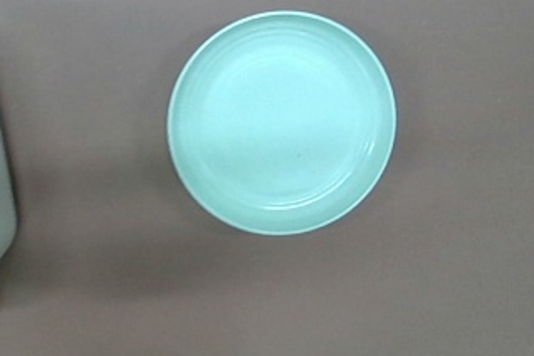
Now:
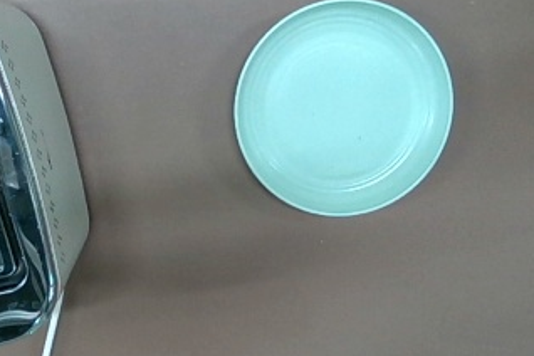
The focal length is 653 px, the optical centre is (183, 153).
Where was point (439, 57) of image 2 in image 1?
[384, 79]
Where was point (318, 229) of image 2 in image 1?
[252, 244]
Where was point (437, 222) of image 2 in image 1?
[375, 245]
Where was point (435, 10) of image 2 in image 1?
[385, 29]
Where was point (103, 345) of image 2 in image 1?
[28, 347]
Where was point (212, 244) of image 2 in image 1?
[143, 253]
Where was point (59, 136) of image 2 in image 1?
out of view
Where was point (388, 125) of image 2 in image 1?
[329, 143]
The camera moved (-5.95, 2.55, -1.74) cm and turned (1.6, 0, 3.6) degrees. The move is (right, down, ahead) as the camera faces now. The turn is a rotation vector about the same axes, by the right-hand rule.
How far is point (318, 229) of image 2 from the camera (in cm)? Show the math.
In image 1: (252, 244)
Lens distortion: small
With the camera's turn undone = (252, 244) rotated by (-1.6, 0, -3.6) degrees = (258, 258)
Shift in x = 258 − 318 = -60 px
Pixels from centre = 258 − 183 = 75 px
Depth = (focal length × move right − pixels from centre × move ahead) / shift = (653 × (-5.95) − 75 × (-1.74)) / (-60) = (-3885.35 − (-130.5)) / (-60) = -3754.85 / (-60) = 62.6 cm
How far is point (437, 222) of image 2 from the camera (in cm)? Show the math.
In image 1: (375, 245)
Lens distortion: small
With the camera's turn undone = (375, 245) rotated by (-1.6, 0, -3.6) degrees = (382, 251)
Shift in x = 382 − 437 = -55 px
Pixels from centre = 382 − 183 = 199 px
Depth = (focal length × move right − pixels from centre × move ahead) / shift = (653 × (-5.95) − 199 × (-1.74)) / (-55) = (-3885.35 − (-346.26)) / (-55) = -3539.09 / (-55) = 64.3 cm
